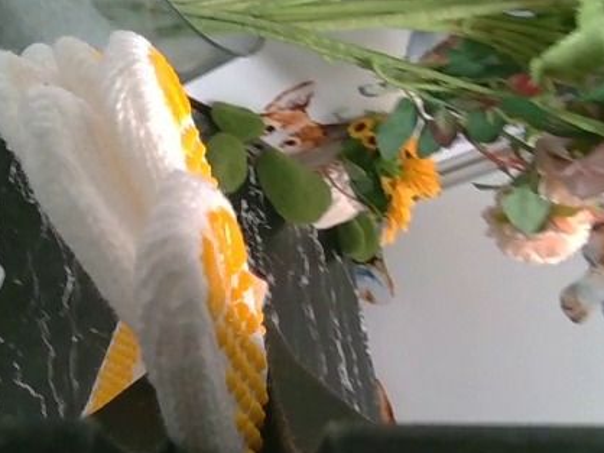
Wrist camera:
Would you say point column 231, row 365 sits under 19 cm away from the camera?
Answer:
Yes
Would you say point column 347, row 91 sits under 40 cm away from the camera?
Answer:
No
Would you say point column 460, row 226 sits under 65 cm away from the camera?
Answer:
No
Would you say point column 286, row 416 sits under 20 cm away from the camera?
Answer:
Yes
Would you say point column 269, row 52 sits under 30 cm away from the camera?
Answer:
No
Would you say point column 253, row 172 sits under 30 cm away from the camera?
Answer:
No
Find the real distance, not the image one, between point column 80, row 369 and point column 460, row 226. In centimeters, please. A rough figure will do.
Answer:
63 cm
